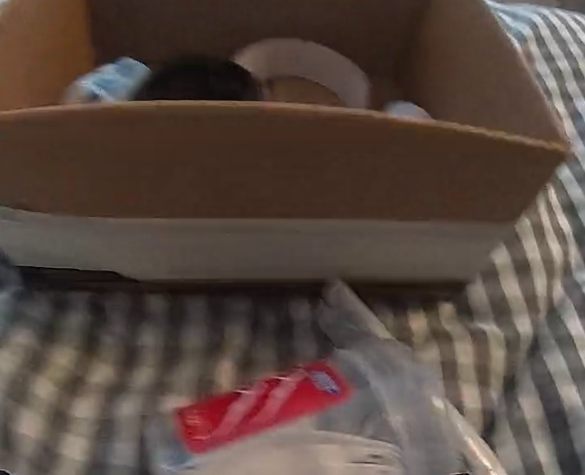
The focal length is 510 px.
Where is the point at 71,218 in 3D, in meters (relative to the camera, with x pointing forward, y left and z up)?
(0.170, 0.078, 0.009)

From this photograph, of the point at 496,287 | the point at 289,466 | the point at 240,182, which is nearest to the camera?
the point at 289,466

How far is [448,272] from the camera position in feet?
0.72

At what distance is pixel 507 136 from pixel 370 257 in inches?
3.00

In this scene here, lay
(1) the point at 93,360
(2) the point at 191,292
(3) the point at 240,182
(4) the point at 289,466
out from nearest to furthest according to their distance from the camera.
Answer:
(4) the point at 289,466 < (3) the point at 240,182 < (1) the point at 93,360 < (2) the point at 191,292

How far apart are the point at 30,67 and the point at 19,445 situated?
0.547 ft

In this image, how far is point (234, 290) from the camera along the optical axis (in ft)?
0.72

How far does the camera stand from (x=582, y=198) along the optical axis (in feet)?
0.91

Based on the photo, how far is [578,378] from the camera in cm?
19.5

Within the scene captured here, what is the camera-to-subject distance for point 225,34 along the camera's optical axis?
31.3 centimetres

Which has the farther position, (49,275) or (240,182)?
(49,275)

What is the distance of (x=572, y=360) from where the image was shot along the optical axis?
8.03 inches

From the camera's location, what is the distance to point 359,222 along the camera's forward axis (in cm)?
18.4

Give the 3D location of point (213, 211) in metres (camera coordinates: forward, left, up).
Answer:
(0.173, 0.027, 0.009)

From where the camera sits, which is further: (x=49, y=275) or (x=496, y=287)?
(x=496, y=287)

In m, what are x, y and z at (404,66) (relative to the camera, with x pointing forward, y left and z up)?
(0.328, -0.077, 0.118)

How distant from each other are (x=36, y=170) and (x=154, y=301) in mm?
90

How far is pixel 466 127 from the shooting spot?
15.1 cm

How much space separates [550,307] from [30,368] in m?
0.25

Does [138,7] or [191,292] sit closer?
[191,292]

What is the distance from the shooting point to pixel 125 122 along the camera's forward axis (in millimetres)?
139

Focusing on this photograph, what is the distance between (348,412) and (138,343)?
0.346 feet

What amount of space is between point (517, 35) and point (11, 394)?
1.369 ft
